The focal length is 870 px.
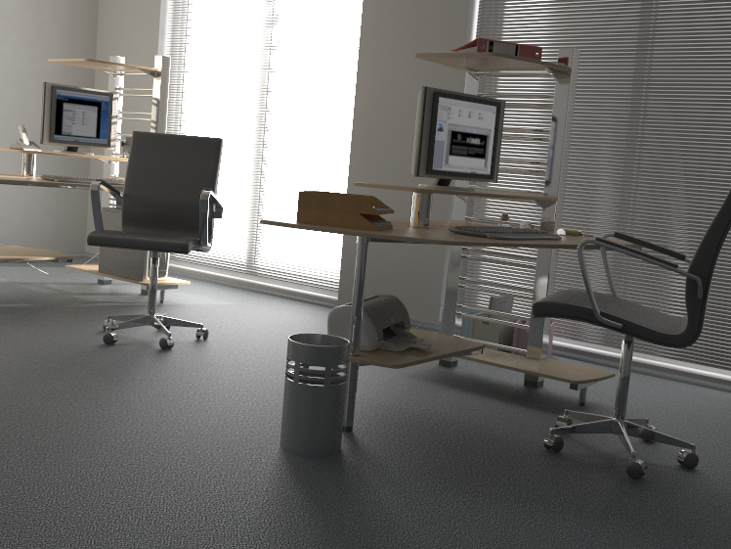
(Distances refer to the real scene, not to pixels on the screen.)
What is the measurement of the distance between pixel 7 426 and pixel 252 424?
83 cm

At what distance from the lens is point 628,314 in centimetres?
304

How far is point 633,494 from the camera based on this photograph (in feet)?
9.10

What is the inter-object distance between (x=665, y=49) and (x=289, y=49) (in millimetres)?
2652

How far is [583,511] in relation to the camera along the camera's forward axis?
8.52 feet

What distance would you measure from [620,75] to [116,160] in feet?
10.8

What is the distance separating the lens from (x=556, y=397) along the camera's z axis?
12.9ft

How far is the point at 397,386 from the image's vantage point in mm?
3886

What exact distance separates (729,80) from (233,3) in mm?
3733

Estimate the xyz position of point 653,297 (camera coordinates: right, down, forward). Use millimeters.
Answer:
(1533, 119, 4667)

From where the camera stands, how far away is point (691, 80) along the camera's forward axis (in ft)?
14.7

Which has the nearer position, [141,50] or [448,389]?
[448,389]

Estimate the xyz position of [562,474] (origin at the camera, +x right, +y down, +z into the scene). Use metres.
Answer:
(0.65, 0.66, 2.91)

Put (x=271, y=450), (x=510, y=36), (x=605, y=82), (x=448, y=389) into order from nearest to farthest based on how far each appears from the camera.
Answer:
(x=271, y=450)
(x=448, y=389)
(x=605, y=82)
(x=510, y=36)

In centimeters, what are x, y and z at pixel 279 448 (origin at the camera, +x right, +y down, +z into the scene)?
(-29, 58, 290)

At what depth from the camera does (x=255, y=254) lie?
21.4 ft

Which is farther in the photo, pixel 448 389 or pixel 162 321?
pixel 162 321

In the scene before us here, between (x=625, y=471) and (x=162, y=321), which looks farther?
(x=162, y=321)

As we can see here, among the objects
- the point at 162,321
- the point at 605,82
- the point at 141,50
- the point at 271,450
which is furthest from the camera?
the point at 141,50

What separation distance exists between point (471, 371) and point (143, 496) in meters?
2.24

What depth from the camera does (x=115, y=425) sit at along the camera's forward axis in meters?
2.98

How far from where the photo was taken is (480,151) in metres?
3.86

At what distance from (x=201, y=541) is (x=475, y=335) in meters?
2.89
